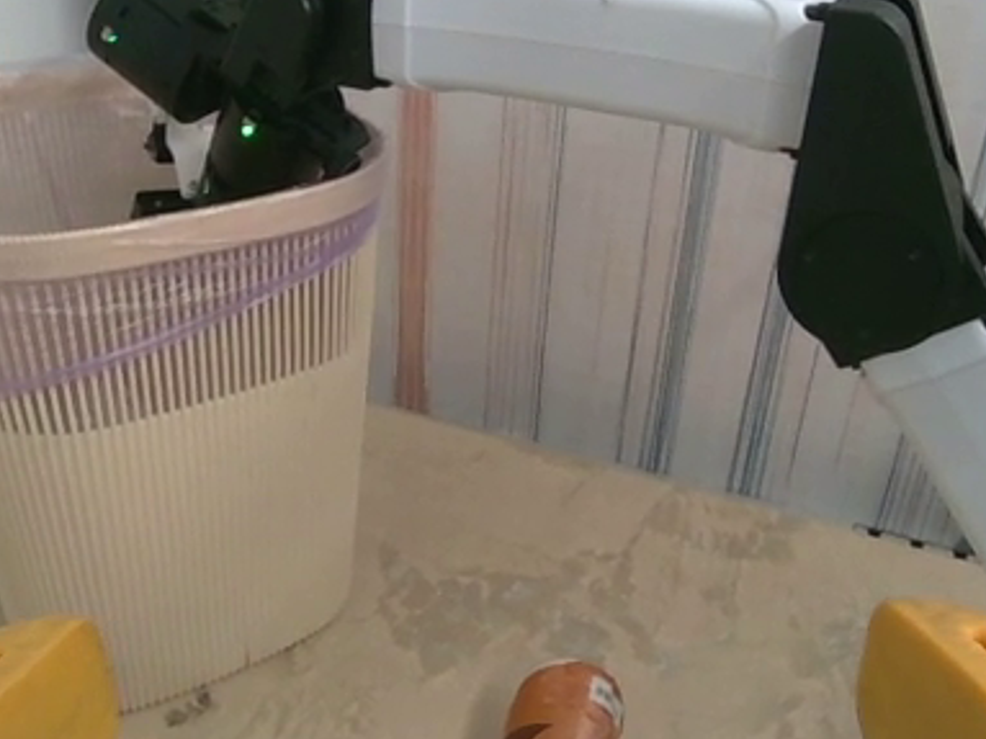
Query: If you cut the picture in two and binned the half without the wastebasket, which half, left or right, did you bin?
Result: Right
Query: The wastebasket gets reached by a sideways scan starting at the image centre if the scan goes which way, left or right?
Result: Left
